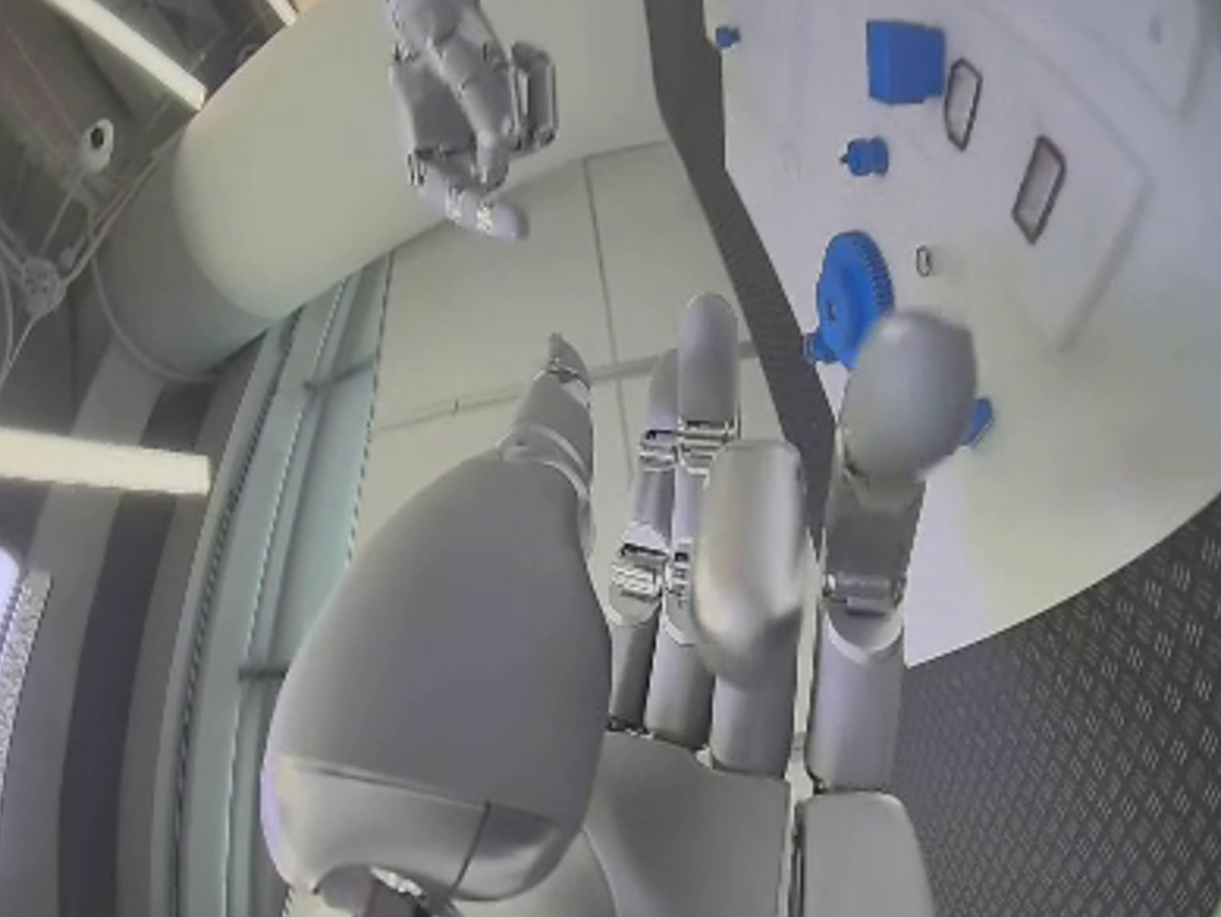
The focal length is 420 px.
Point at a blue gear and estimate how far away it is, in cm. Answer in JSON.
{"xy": [855, 290], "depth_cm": 17.4}
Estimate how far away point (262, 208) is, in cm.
116.3
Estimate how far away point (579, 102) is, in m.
1.330
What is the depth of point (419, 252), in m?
1.612
